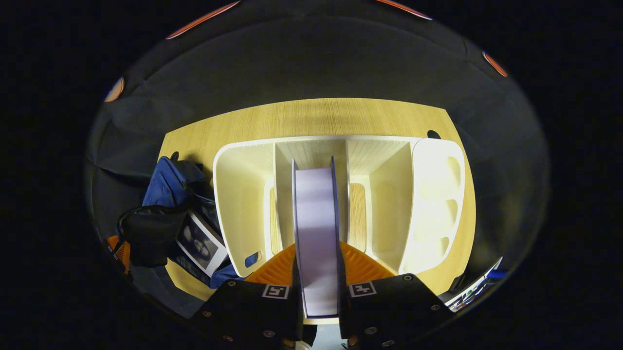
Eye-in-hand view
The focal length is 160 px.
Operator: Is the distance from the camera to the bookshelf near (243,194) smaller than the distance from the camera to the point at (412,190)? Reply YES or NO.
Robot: NO
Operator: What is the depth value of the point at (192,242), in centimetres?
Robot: About 27.4 centimetres
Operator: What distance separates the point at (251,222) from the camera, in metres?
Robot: About 0.272 metres
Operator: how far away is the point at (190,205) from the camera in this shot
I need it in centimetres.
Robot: About 28.1 centimetres
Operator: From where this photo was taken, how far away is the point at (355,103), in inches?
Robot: About 13.7 inches
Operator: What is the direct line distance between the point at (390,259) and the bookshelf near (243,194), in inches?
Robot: About 11.0 inches
